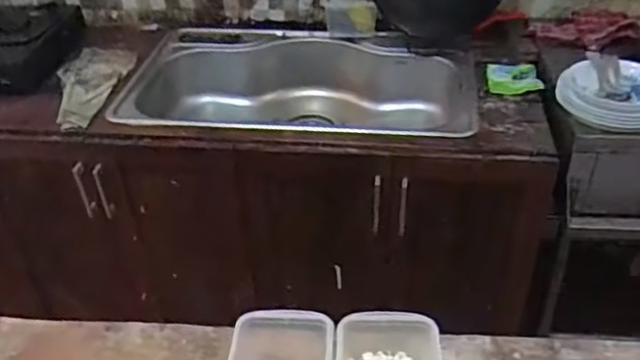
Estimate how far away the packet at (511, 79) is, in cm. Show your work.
Edge pixels: (486, 83), (544, 84)
Physical span ~ 13.1 cm
Span in the image = sqrt((544 - 486)**2 + (84 - 83)**2) = 58 px
Focal length ~ 620 px
Distance from the camera = focal length * physical span / span in the image = 620 * 13.1 / 58 = 140.0 cm
